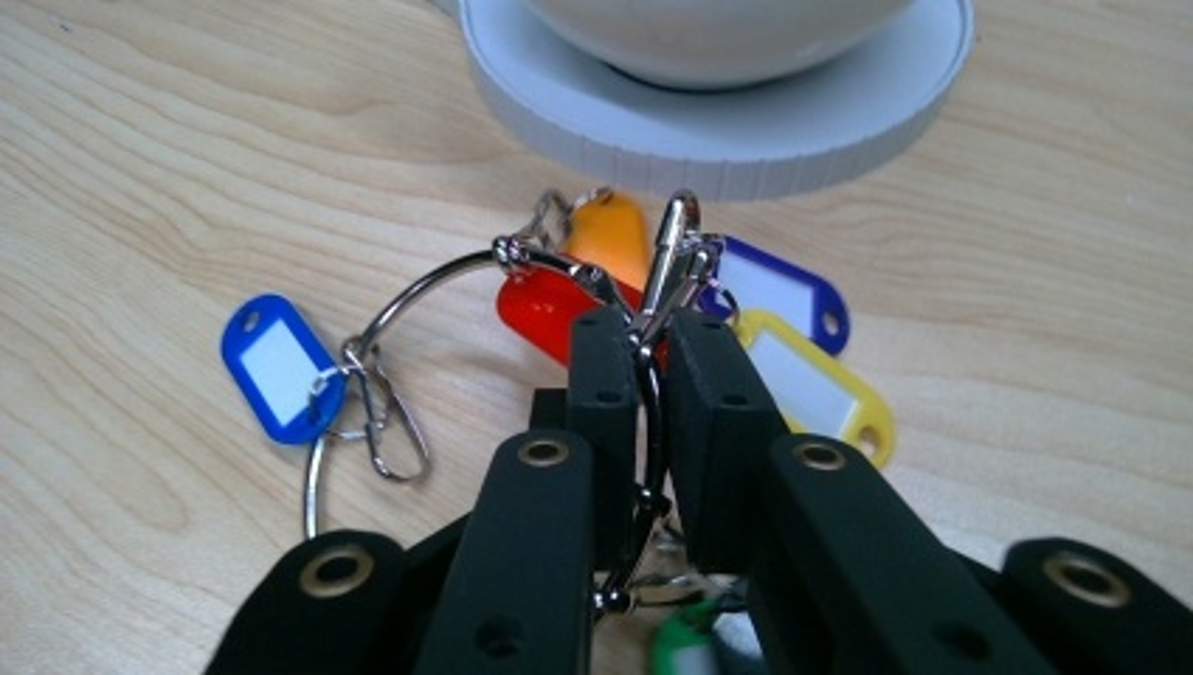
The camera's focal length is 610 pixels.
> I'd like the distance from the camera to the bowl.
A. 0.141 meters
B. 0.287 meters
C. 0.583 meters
A
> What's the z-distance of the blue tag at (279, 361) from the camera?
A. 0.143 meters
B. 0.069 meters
A
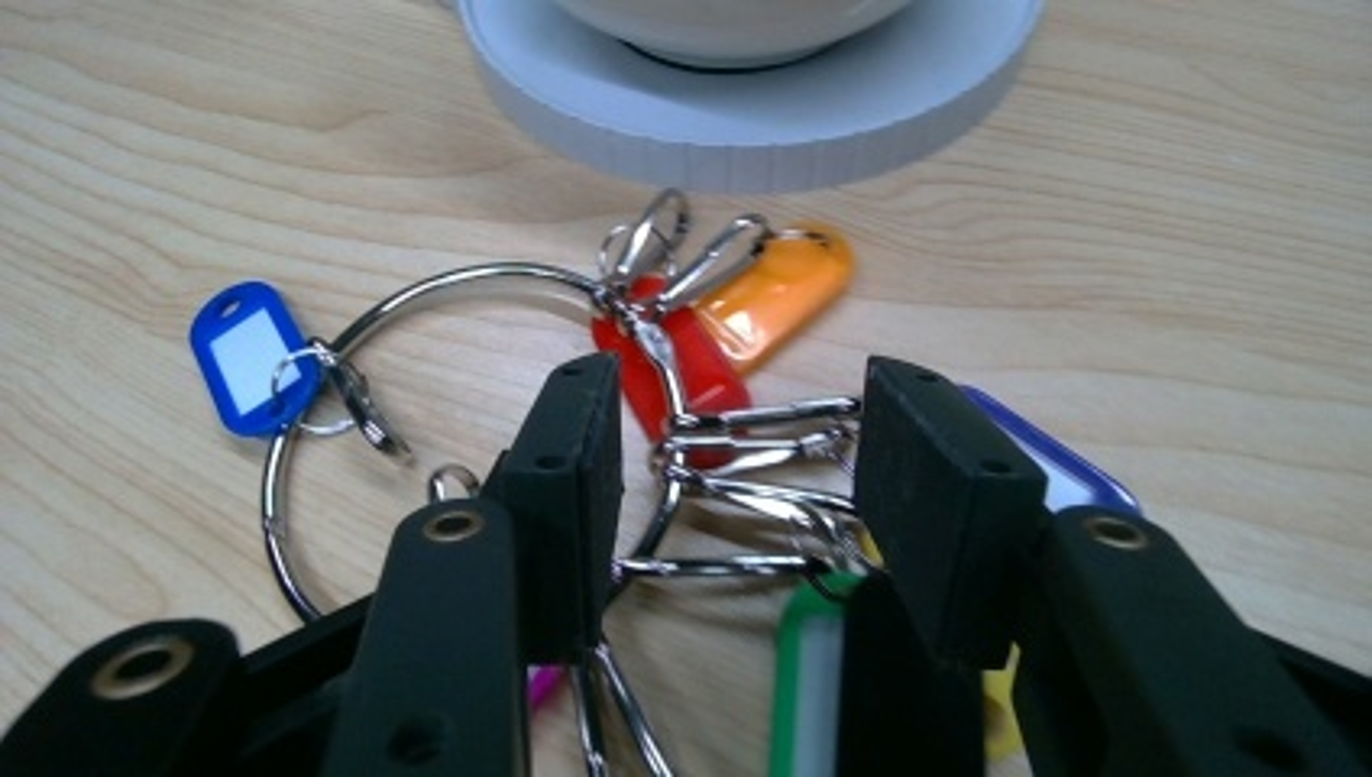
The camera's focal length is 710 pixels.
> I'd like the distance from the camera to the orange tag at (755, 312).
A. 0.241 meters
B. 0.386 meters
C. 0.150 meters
C
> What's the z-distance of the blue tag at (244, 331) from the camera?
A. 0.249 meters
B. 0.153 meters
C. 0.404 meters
B
